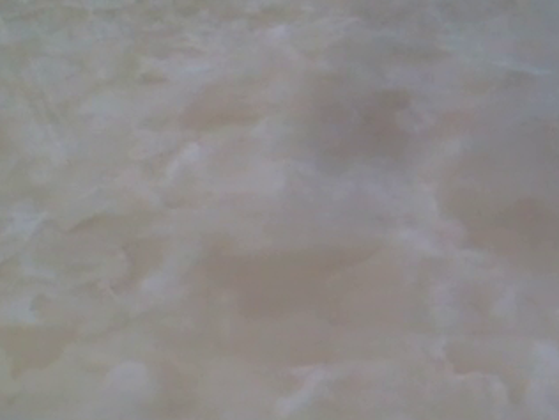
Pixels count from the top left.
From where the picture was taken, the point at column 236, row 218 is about 8.9 inches away.
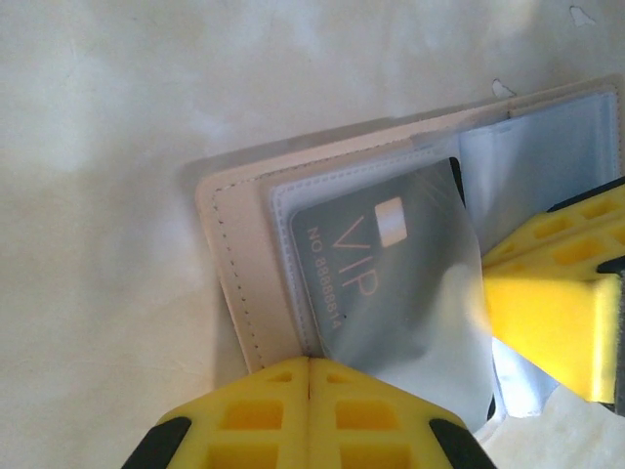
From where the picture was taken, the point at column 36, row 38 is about 2.7 inches away.
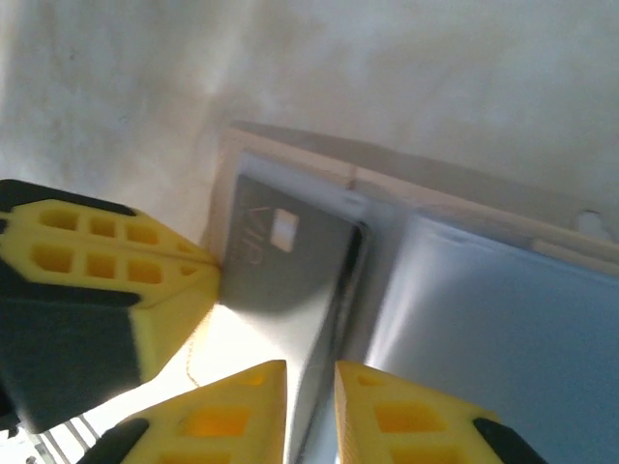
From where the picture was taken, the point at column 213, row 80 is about 5.4 inches away.
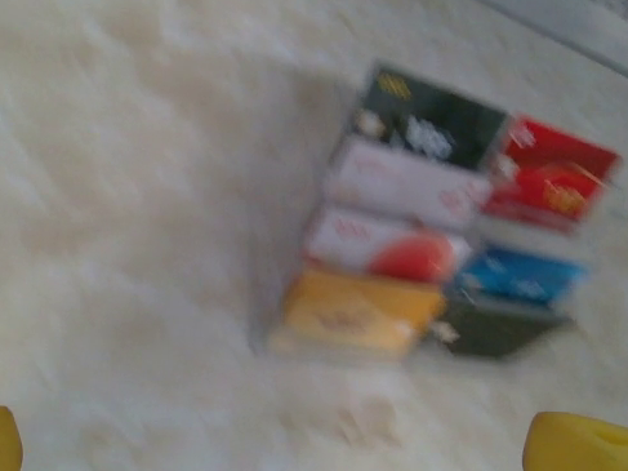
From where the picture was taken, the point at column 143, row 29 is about 12.4 inches away.
